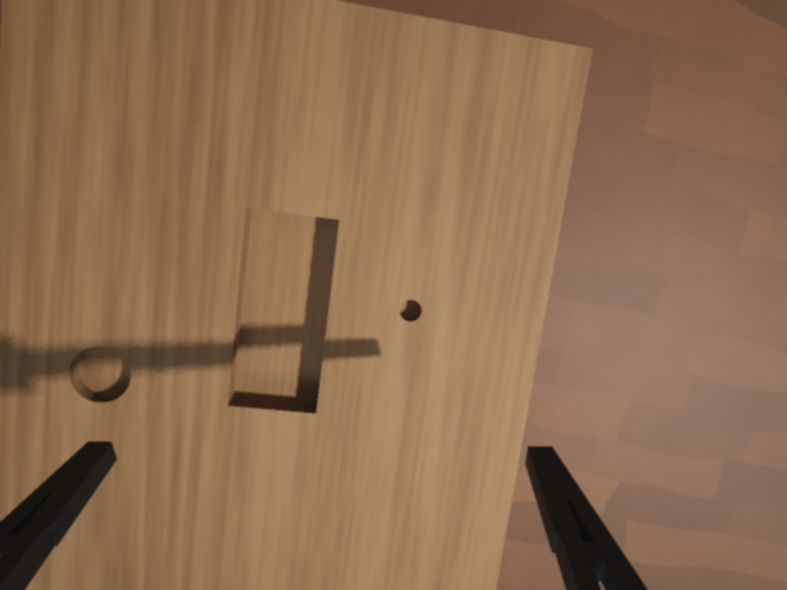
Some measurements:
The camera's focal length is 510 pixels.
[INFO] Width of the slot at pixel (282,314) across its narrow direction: 2.5 cm
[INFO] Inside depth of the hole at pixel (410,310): 0.5 cm
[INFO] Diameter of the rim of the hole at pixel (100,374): 1.6 cm
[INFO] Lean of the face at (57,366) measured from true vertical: 90°
